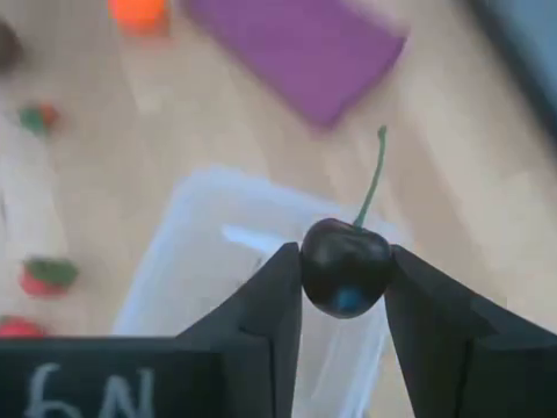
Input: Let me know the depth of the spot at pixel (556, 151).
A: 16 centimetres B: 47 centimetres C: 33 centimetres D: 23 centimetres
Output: C
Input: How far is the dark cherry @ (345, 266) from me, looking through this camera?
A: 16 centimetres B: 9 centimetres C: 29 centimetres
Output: B
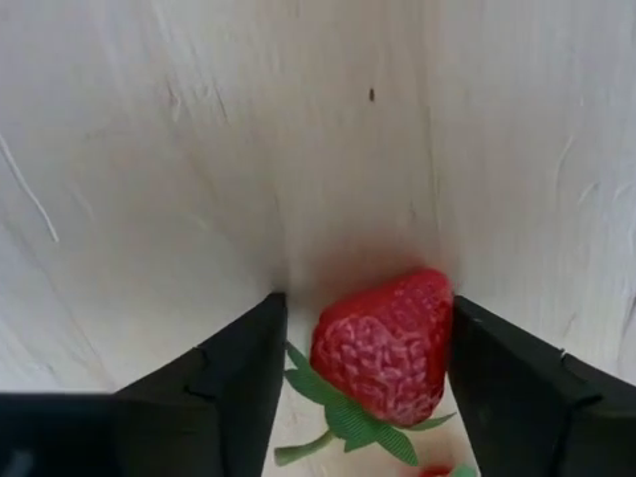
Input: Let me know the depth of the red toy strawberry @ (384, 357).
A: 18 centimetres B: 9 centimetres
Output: B
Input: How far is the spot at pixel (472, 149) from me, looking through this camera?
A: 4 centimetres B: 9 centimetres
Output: B
